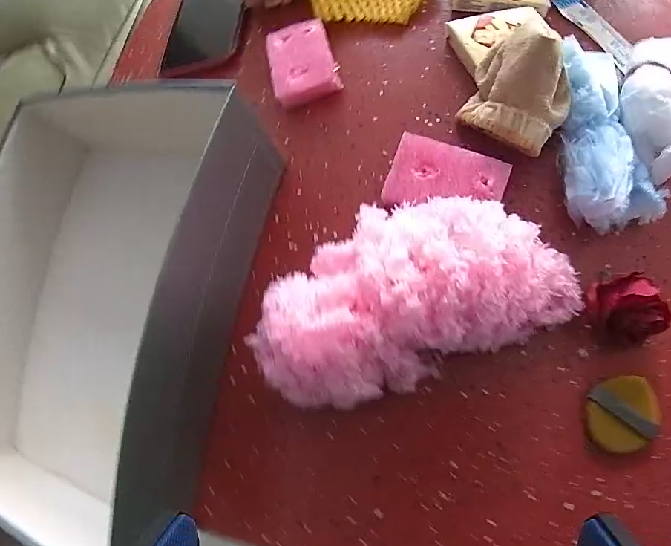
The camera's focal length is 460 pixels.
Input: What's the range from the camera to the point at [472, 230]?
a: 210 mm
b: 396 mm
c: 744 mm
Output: a: 210 mm
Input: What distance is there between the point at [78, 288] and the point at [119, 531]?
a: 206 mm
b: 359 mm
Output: a: 206 mm
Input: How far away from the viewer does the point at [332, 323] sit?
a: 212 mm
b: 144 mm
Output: a: 212 mm
